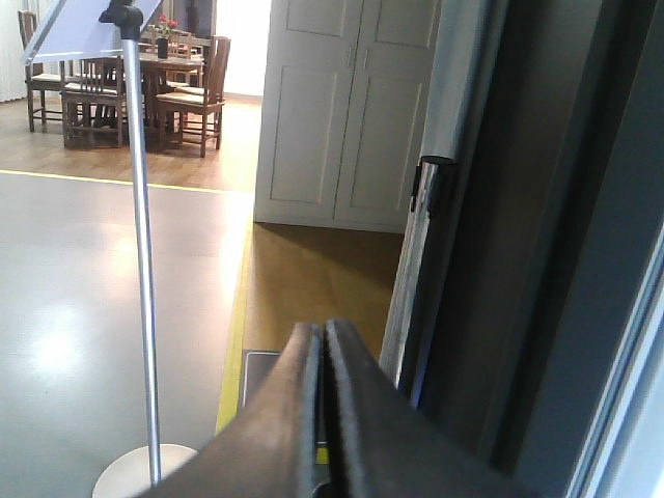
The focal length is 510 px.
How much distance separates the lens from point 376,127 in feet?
9.686

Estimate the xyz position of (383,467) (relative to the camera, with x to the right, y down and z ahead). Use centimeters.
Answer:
(0.8, 3.0, 6.3)

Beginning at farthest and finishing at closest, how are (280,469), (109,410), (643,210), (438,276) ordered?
(109,410)
(438,276)
(643,210)
(280,469)

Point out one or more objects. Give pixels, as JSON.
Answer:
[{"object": "door", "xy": [520, 270]}, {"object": "thin metal stand pole", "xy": [145, 270]}]

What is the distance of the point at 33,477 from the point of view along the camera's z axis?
3.945ft

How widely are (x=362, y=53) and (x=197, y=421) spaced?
2.081 metres

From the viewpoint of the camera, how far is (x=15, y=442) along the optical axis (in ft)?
4.237

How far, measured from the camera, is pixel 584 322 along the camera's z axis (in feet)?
1.284

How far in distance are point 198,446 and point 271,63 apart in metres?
2.009

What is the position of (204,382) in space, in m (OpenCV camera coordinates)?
(-0.349, 0.487, 1.608)

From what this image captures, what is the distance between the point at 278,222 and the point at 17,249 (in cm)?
134.5

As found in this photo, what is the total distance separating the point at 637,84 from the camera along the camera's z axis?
275 mm

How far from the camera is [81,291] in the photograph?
6.662 feet

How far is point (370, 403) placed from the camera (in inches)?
3.20

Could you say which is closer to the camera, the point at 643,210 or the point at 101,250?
the point at 643,210

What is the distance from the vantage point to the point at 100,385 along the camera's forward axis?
5.020 ft

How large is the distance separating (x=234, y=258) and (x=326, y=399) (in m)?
2.418

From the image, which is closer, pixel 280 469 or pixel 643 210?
pixel 280 469
